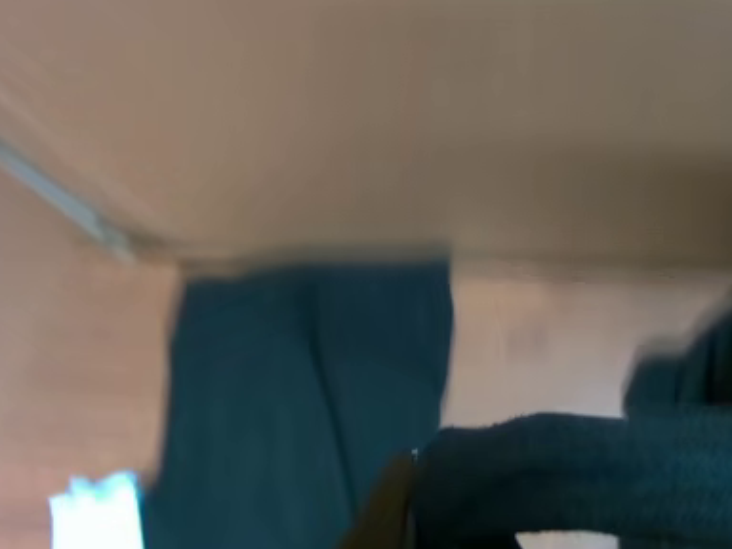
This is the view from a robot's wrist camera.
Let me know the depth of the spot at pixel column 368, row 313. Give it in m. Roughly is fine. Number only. 0.57
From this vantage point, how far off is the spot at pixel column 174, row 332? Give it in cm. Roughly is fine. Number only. 62
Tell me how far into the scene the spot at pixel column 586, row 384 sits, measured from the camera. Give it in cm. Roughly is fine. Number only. 50
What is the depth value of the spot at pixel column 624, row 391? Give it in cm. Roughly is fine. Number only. 49
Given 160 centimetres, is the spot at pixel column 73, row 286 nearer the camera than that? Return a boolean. true
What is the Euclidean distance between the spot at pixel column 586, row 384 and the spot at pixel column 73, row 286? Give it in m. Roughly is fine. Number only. 0.53
